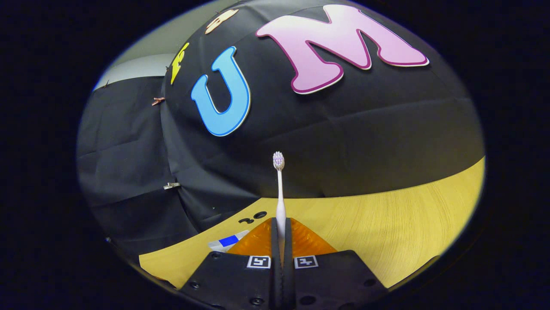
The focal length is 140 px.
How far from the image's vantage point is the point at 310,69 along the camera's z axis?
0.233 meters

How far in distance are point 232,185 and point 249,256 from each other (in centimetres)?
57.9

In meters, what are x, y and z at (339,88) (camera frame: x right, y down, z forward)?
(0.131, -0.165, 0.227)

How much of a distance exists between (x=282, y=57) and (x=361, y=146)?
29.9 cm

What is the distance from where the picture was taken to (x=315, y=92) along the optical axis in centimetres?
26.0

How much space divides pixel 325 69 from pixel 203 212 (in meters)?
0.983

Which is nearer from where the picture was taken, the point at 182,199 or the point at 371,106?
the point at 371,106

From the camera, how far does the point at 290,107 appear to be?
0.309 m

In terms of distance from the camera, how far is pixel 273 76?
0.285 metres

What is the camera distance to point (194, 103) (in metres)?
0.496

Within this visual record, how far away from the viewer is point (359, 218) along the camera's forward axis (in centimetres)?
23.8

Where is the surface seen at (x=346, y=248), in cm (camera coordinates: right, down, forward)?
(12.7, 18.3, 17.5)

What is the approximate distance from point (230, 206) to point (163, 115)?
0.872 metres

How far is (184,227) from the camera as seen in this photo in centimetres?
70.5

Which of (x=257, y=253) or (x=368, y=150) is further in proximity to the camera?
(x=368, y=150)

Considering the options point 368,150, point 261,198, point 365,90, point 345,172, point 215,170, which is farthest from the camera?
point 215,170

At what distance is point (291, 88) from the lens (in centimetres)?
28.0
